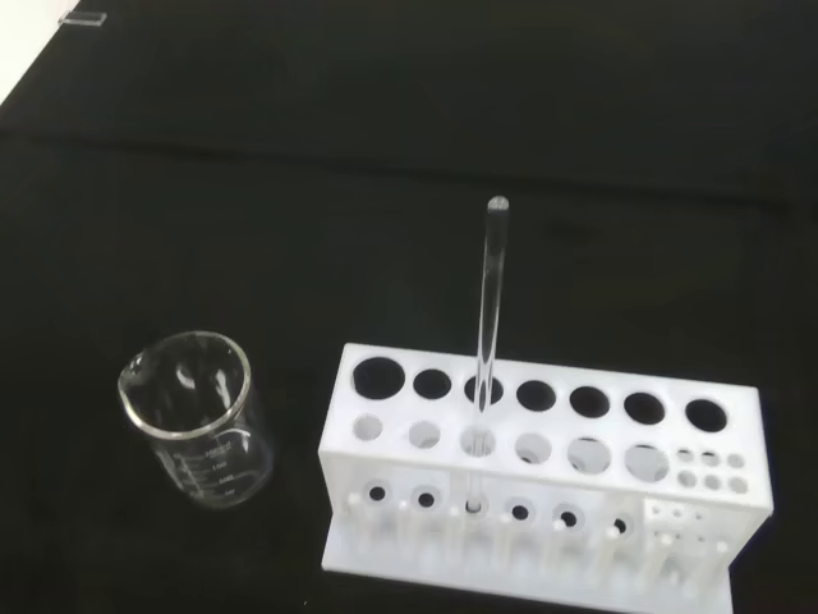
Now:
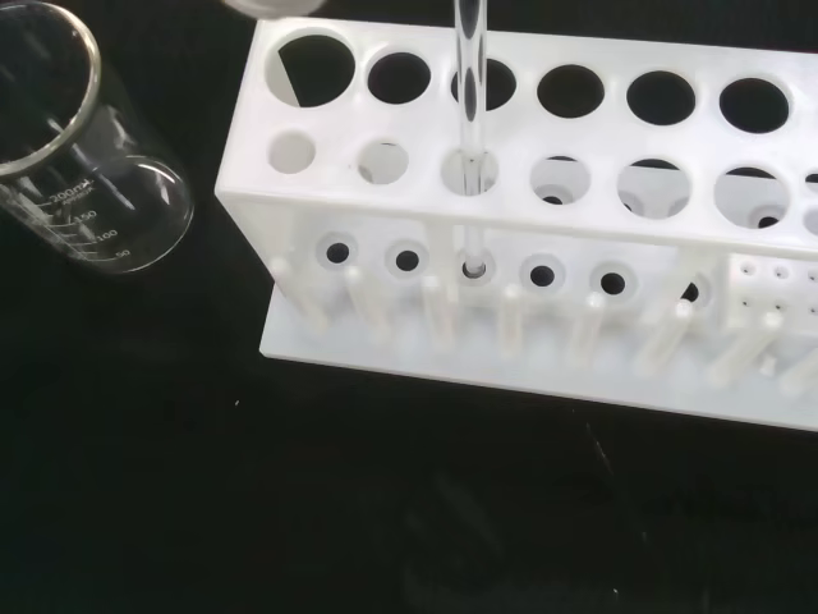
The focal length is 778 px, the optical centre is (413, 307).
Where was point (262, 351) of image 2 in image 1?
[324, 565]
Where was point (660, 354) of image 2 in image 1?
[601, 567]
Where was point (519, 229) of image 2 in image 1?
[509, 478]
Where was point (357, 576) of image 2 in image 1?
out of view
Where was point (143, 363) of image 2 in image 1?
[236, 575]
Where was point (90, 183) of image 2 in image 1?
[230, 444]
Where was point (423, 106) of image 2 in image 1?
[448, 401]
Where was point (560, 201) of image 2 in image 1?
[531, 462]
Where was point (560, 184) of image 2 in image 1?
[531, 452]
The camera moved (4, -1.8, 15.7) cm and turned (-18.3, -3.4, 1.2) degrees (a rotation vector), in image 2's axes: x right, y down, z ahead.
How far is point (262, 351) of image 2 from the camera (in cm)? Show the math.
Same point in image 1: (324, 565)
Lens distortion: small
Without the rotation = (324, 565) rotated by (18.3, 3.4, -1.2) degrees = (377, 308)
Disparity in x = 377 − 262 = 115 px
Pixels from centre = 377 − 413 = -36 px
Depth = (focal length × move right − pixels from centre × move ahead) ÷ disparity = (778 × 4 − (-36) × 15.7) ÷ 115 = (3112 − (-565.2)) ÷ 115 = 3677.2 ÷ 115 = 32.0 cm
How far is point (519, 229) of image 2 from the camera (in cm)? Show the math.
Same point in image 1: (509, 478)
Lens distortion: small
Without the rotation = (509, 478) rotated by (18.3, 3.4, -1.2) degrees = (555, 224)
Disparity in x = 555 − 519 = 36 px
Pixels from centre = 555 − 413 = 142 px
Depth = (focal length × move right − pixels from centre × move ahead) ÷ disparity = (778 × 4 − 142 × 15.7) ÷ 36 = (3112 − 2229.4) ÷ 36 = 882.6 ÷ 36 = 24.5 cm
